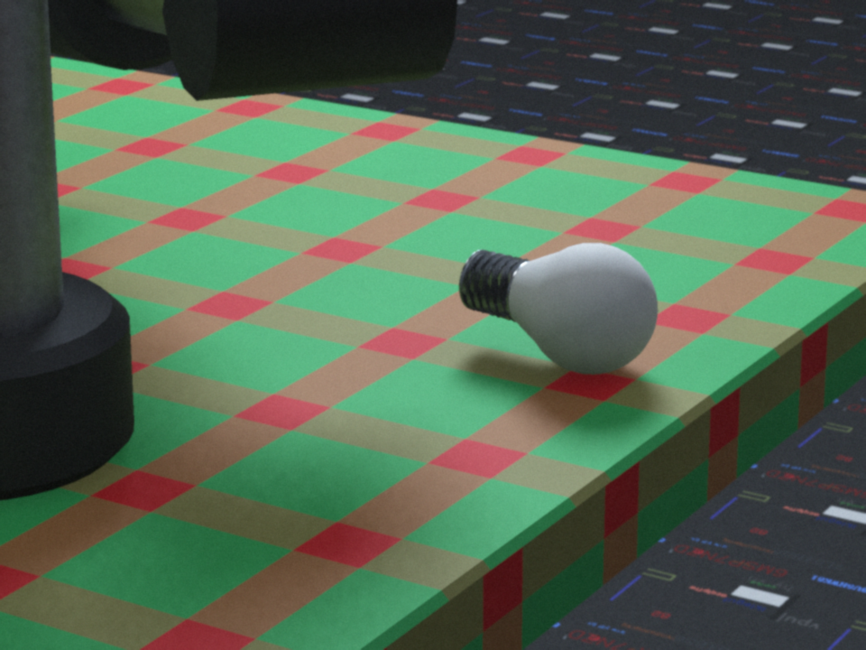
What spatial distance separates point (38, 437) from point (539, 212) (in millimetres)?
249

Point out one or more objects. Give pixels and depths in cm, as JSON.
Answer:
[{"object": "bulb", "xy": [568, 302], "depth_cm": 65.7}]

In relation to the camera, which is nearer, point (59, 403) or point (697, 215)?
point (59, 403)

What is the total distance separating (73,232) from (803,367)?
0.23 metres

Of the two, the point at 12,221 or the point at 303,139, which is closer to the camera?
the point at 12,221

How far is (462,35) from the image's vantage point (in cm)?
411.1

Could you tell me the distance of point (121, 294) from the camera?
73.3cm

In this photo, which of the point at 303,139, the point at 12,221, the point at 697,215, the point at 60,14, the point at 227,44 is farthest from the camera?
the point at 303,139

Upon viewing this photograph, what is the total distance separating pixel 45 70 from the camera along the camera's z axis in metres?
0.60

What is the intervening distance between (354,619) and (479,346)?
164 mm

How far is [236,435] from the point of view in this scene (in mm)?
637

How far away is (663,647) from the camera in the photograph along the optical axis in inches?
84.77

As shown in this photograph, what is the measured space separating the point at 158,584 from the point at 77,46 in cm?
20.1

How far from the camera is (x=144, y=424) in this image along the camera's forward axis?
64.4 cm

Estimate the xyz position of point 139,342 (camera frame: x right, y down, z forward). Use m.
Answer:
(-0.079, 0.005, 0.698)

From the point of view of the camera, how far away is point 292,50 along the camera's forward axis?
2.099 ft

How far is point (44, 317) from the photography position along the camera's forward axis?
1.997ft

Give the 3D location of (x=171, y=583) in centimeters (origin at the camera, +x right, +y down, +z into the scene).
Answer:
(-5.6, 5.6, 56.0)
